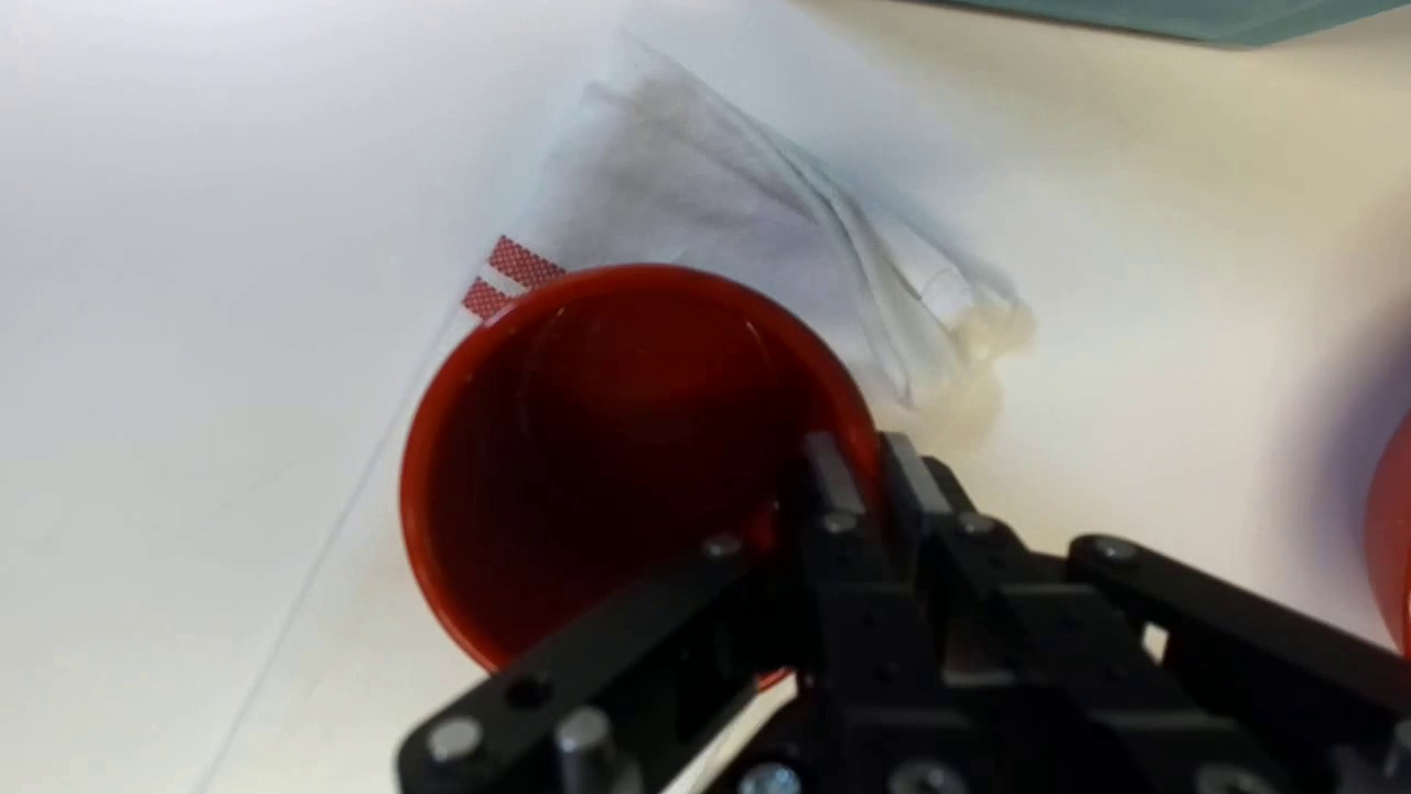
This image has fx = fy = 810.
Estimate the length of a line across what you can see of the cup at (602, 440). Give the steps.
True size ≈ 9.1 cm
Edges: (402, 530), (822, 343)
Size in the image = √((822 − 402)² + (530 − 343)²) = 460 px
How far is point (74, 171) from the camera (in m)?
0.245
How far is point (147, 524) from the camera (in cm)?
27.2
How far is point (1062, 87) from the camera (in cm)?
24.0
